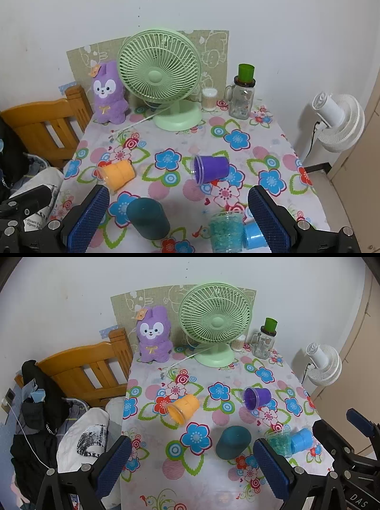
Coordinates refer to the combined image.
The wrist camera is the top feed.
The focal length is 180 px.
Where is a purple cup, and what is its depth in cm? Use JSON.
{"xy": [211, 169], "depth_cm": 39.5}
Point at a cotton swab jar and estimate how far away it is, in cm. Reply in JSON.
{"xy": [210, 99], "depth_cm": 62.7}
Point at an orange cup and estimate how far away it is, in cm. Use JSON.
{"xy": [118, 175], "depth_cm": 40.7}
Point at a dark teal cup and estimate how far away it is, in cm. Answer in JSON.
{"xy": [148, 218], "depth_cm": 26.9}
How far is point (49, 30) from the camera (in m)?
0.46
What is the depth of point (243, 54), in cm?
59.1
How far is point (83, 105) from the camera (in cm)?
64.6
